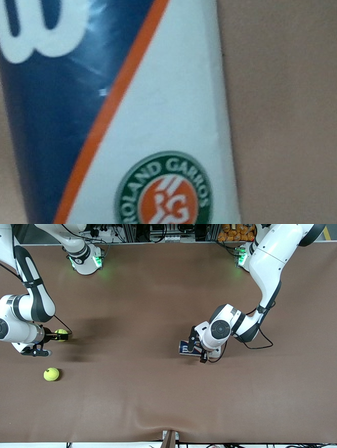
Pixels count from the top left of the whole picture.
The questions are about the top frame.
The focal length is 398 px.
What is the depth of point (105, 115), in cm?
10.1
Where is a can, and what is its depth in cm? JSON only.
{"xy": [115, 123], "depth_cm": 10.2}
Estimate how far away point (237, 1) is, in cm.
17.6
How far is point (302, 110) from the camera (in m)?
0.182
